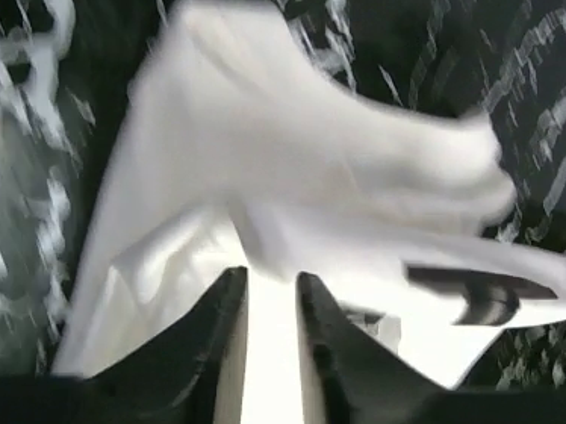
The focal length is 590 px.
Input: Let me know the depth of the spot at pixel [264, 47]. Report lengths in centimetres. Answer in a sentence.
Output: From where the picture was taken, the spot at pixel [264, 47] is about 23.7 centimetres away.
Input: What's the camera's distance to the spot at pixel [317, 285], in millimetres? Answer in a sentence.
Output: In camera coordinates, the spot at pixel [317, 285] has a depth of 131 millimetres.
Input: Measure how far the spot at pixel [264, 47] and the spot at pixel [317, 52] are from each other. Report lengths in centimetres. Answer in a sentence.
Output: Measured in 3D, the distance from the spot at pixel [264, 47] to the spot at pixel [317, 52] is 2.9 centimetres.
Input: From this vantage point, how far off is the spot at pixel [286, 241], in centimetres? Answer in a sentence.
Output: From the viewpoint of this photo, the spot at pixel [286, 241] is 21.4 centimetres away.
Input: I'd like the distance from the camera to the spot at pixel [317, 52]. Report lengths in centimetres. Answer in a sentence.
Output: Along the camera's viewing axis, the spot at pixel [317, 52] is 25.5 centimetres out.
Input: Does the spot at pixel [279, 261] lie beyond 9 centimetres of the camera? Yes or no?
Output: yes
